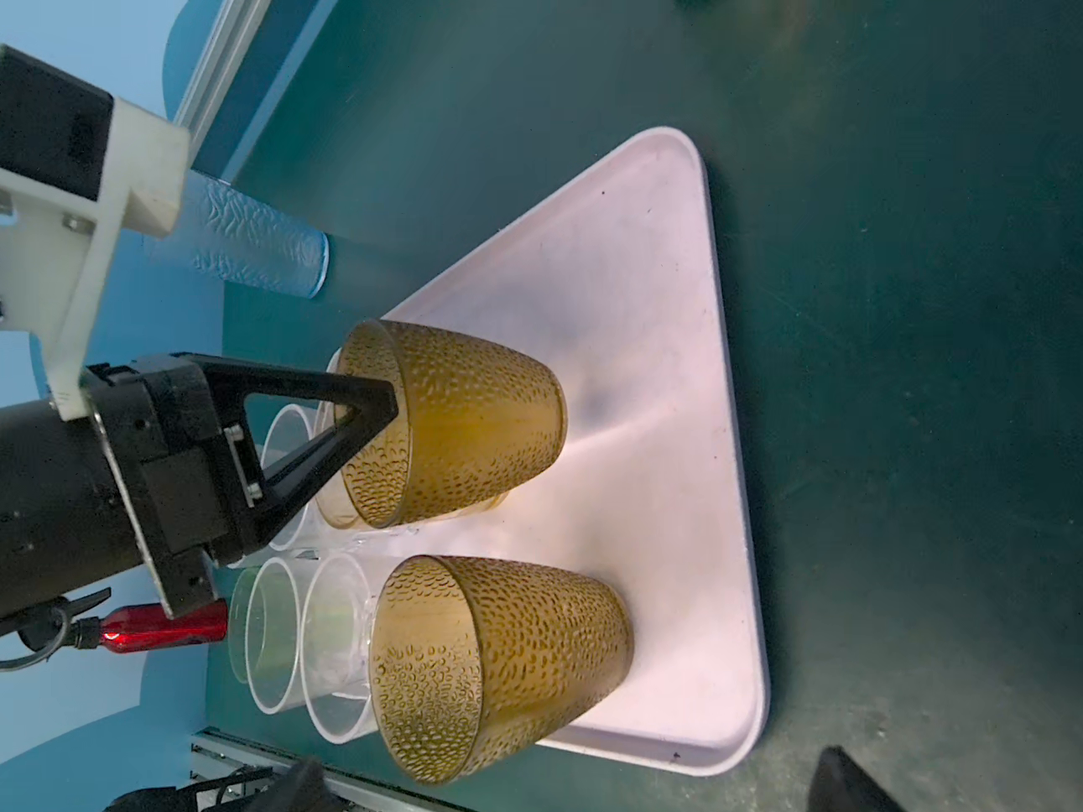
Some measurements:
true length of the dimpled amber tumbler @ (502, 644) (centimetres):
10.8
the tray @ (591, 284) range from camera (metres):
0.301
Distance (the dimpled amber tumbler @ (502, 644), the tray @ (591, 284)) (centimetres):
18.5
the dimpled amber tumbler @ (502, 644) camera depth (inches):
7.6
